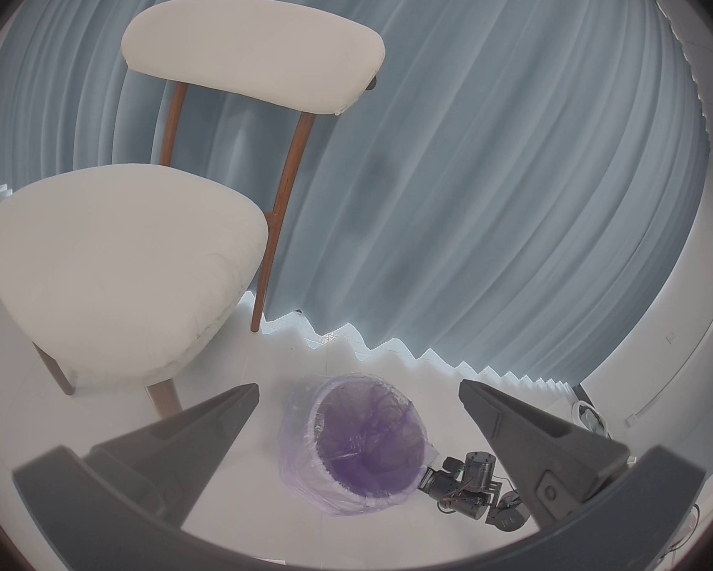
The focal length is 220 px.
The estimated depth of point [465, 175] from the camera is 20.0 inches.
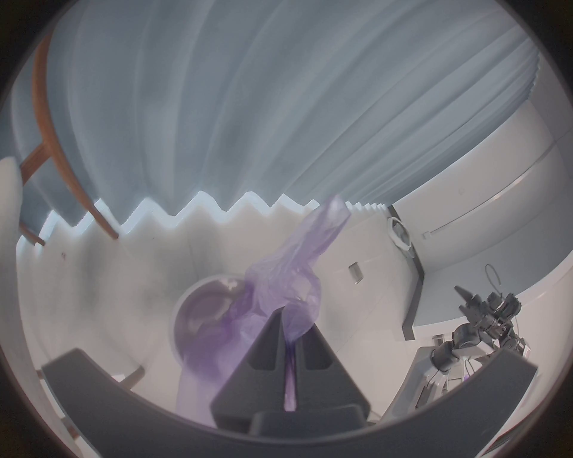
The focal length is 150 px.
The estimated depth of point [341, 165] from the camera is 25.4 inches.
